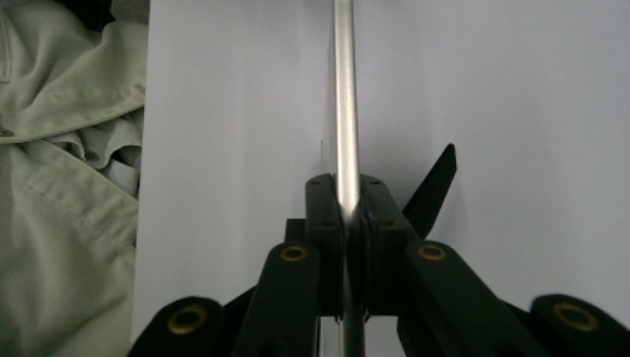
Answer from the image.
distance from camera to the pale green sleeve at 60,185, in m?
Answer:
About 0.280 m
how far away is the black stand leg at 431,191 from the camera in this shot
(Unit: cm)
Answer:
About 24.4 cm
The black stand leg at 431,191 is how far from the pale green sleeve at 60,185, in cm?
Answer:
About 31.3 cm
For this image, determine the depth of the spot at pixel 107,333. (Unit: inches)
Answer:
About 11.8 in
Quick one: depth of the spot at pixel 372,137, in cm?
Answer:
About 26.2 cm
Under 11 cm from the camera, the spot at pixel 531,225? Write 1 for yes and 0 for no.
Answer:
0
